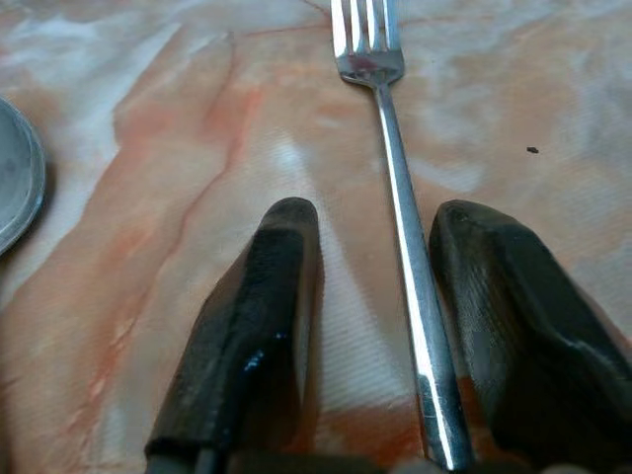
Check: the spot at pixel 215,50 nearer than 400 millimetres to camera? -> yes
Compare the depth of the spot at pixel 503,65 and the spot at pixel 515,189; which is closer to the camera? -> the spot at pixel 515,189
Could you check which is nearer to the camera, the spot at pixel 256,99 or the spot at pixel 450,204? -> the spot at pixel 450,204
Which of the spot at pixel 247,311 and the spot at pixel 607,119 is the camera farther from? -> the spot at pixel 607,119
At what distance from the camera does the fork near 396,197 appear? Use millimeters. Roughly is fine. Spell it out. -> one hundred nine millimetres
